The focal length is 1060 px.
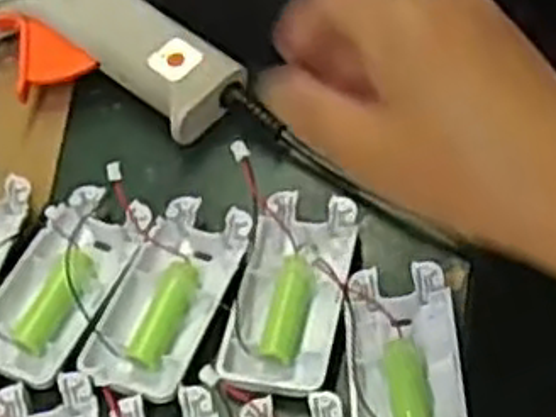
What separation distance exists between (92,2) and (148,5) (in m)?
0.029

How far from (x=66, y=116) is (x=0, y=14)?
6.0cm

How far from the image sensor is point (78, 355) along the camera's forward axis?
0.448 metres

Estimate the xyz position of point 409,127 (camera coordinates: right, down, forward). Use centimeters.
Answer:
(4.2, -2.6, 33.6)

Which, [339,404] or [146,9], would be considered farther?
[146,9]

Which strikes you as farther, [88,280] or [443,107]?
[88,280]

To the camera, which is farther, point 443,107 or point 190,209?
point 190,209

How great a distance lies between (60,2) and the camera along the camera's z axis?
1.777 feet

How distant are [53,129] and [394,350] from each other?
213mm

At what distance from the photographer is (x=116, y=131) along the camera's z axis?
531 mm

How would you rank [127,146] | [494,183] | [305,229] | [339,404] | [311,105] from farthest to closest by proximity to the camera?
[127,146], [305,229], [339,404], [311,105], [494,183]

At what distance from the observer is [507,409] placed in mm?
975

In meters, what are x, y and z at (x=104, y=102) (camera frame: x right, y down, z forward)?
(-0.086, -0.053, 0.543)

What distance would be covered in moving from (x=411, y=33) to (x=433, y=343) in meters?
0.152

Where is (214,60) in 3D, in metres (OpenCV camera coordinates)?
(-0.030, -0.071, 0.513)

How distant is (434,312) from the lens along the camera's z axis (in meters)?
0.440

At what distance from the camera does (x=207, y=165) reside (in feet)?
1.672

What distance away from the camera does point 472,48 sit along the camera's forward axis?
1.089 feet

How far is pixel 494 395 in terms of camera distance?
3.207 feet

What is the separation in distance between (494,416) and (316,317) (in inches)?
22.66

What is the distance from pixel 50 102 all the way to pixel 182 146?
0.251ft

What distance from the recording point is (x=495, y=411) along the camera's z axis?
97.8cm

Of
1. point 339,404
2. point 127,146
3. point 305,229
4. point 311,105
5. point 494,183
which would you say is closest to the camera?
point 494,183
